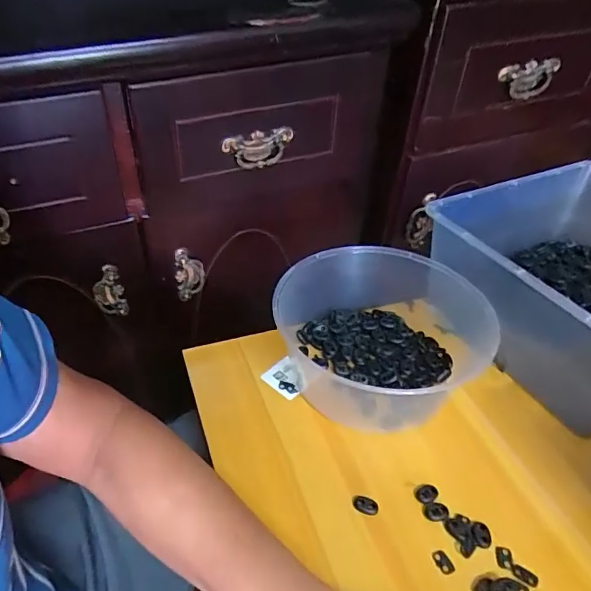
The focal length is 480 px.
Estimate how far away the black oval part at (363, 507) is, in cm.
45.1
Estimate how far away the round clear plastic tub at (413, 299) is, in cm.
56.6
